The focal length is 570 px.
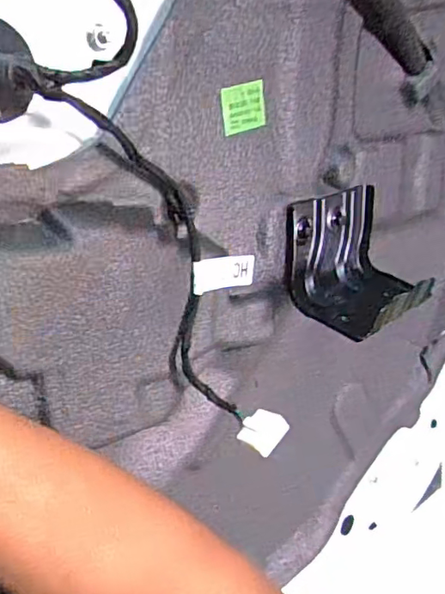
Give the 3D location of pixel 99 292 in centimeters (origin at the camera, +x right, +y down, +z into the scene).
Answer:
(-6.7, -0.2, 30.7)

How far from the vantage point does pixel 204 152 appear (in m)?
0.354

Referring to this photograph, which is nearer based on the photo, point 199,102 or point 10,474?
point 10,474

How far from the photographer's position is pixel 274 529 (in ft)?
1.766

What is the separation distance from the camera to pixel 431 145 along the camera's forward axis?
52.4 centimetres

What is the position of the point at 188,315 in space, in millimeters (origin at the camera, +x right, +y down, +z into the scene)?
(-22, 12, 359)

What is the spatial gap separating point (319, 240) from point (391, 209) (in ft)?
0.336

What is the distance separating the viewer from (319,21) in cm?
38.6

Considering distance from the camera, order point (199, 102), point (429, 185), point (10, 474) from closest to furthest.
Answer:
point (10, 474) < point (199, 102) < point (429, 185)

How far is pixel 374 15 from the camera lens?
0.429 meters

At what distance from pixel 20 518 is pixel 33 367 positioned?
8.4cm

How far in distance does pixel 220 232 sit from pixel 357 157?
0.146 metres

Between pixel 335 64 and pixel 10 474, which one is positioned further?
pixel 335 64

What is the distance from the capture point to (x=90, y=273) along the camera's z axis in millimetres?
300

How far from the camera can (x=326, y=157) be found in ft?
1.396

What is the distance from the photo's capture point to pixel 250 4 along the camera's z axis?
34.6 cm

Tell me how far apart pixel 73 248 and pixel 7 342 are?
58 millimetres

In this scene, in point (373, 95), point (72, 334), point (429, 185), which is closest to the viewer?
point (72, 334)

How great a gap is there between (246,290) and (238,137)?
10.1 cm

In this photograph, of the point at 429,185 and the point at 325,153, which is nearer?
the point at 325,153

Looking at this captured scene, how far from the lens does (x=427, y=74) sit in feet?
1.573

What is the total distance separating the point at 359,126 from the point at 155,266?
219 mm

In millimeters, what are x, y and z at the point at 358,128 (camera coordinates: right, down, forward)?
(105, -129, 452)
